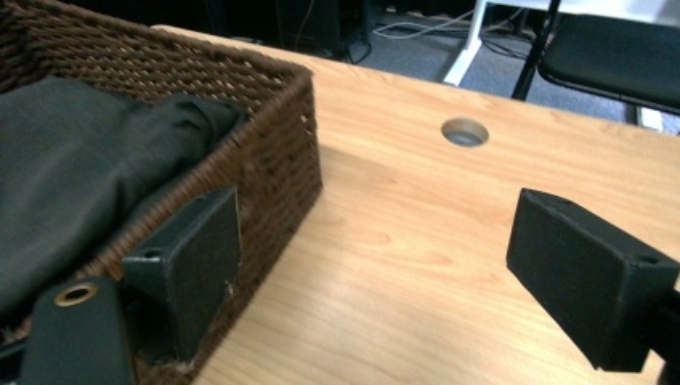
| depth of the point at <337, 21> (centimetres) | 153.5 |
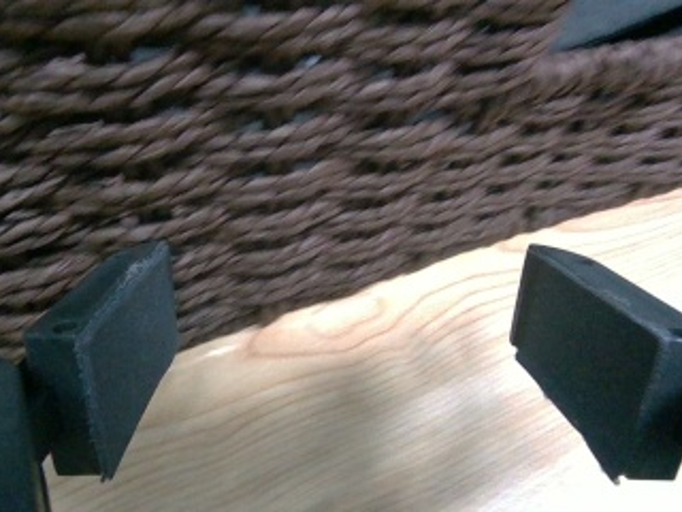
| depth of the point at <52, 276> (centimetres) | 8.7 |
